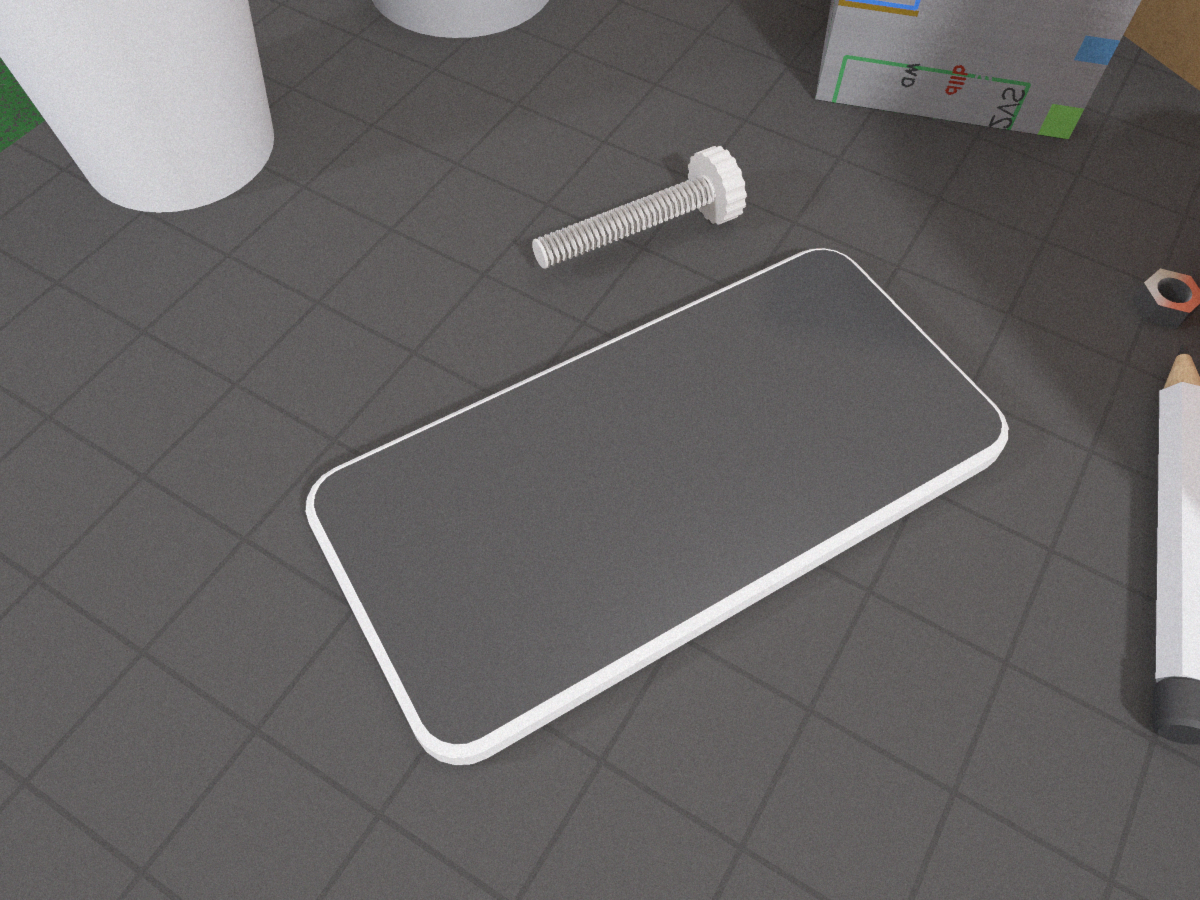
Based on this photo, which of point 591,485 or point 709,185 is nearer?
point 591,485

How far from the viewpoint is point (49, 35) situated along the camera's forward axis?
212mm

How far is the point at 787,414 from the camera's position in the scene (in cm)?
22.2

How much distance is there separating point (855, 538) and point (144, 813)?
0.488ft

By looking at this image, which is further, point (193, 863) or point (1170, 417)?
point (1170, 417)

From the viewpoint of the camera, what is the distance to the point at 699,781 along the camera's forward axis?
186 millimetres

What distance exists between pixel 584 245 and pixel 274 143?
3.96 inches

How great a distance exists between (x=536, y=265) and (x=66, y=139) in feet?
0.396

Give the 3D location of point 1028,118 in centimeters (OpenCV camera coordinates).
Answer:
(12.2, -9.5, 28.2)

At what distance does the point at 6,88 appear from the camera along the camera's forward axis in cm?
145.9

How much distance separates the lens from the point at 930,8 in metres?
0.261

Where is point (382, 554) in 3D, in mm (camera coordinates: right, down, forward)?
(-44, 21, 201)

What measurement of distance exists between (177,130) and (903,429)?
7.39 inches

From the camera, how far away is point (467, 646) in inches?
7.53

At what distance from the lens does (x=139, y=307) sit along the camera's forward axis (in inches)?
9.67

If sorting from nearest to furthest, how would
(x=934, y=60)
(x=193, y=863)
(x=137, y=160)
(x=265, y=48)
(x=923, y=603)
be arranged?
(x=193, y=863), (x=923, y=603), (x=137, y=160), (x=934, y=60), (x=265, y=48)

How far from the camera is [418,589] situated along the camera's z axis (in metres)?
0.198
